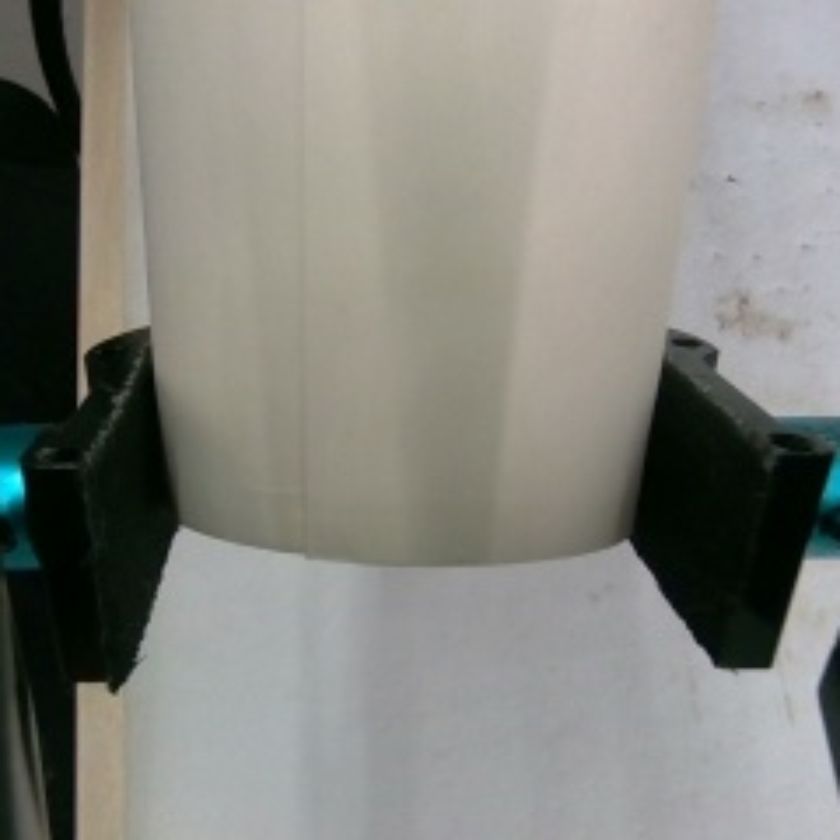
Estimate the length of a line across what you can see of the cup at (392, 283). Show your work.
Real span ≈ 5.5 cm
Edge pixels: (152, 283), (670, 283)
Span in the image = 670 - 152 = 518 px
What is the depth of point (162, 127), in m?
0.08
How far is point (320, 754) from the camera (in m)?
0.19
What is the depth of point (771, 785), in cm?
18.4
